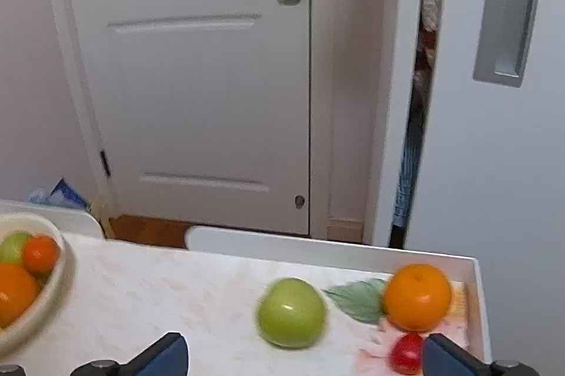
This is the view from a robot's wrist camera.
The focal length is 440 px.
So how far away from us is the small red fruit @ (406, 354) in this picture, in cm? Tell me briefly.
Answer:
The small red fruit @ (406, 354) appears at a camera distance of 31.6 centimeters.
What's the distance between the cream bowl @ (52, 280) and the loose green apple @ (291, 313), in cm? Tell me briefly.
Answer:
The distance of the cream bowl @ (52, 280) from the loose green apple @ (291, 313) is about 21.9 centimeters.
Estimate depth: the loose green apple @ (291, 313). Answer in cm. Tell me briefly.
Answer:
The range from the camera to the loose green apple @ (291, 313) is 32.3 centimeters.
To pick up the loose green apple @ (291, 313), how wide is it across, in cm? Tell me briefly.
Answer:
The real-world width of the loose green apple @ (291, 313) is close to 5.4 centimeters.
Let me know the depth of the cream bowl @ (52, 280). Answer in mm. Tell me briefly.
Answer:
The cream bowl @ (52, 280) sits 351 millimeters from the camera.
